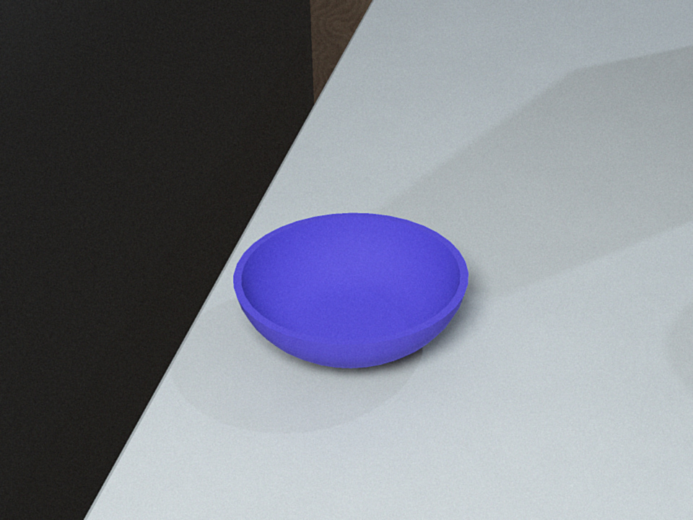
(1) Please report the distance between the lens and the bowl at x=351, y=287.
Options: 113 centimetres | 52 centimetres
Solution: 52 centimetres
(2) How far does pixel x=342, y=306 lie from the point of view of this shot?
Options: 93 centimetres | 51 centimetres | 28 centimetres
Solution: 51 centimetres
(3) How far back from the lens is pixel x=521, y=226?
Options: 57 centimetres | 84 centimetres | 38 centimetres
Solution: 57 centimetres
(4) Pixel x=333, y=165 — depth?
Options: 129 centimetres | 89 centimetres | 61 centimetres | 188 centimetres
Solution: 61 centimetres
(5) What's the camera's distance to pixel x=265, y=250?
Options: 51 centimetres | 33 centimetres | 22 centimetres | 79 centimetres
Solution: 51 centimetres
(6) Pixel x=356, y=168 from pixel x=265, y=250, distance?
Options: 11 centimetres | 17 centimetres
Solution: 11 centimetres
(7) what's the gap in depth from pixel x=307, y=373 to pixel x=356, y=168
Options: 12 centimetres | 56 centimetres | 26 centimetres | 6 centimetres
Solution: 12 centimetres
